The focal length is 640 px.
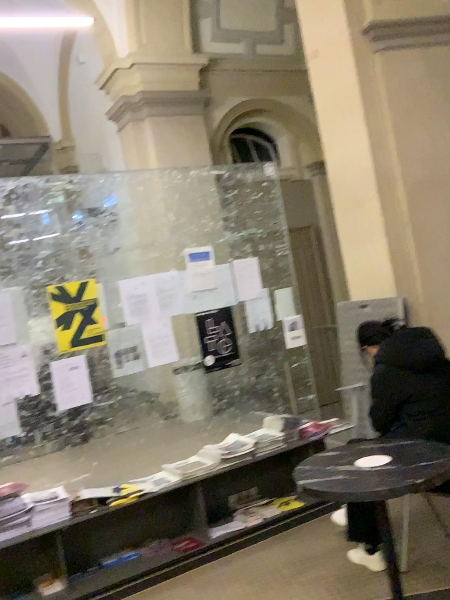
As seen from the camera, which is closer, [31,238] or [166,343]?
[31,238]

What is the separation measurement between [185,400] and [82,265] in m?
1.12

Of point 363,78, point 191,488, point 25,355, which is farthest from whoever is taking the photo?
point 363,78

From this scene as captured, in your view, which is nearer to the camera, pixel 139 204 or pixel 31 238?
pixel 31 238

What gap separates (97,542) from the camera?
3.96 meters

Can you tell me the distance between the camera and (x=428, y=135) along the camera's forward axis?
466 centimetres

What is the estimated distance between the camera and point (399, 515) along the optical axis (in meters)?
3.54

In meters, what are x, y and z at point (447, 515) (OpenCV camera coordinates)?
(1.23, 1.19, 3.61)

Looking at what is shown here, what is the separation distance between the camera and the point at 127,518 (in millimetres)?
4037

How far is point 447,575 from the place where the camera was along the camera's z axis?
299 centimetres

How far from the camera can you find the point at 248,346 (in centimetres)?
457

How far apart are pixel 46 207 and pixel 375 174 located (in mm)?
2321

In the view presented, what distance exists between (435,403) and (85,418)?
211 centimetres

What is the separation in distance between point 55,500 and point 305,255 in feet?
8.13

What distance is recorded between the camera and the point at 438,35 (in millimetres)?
4632

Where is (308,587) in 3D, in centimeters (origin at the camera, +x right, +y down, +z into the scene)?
(40, 136, 312)

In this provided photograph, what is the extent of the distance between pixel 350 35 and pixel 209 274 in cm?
205

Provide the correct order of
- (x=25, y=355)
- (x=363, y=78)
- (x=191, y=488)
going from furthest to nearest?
(x=363, y=78) → (x=191, y=488) → (x=25, y=355)

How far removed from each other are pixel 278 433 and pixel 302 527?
678mm

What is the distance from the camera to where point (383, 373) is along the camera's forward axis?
3.06 metres

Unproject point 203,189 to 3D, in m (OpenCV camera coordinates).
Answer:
(-0.15, -0.77, 4.46)

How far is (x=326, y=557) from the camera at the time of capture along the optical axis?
3406mm
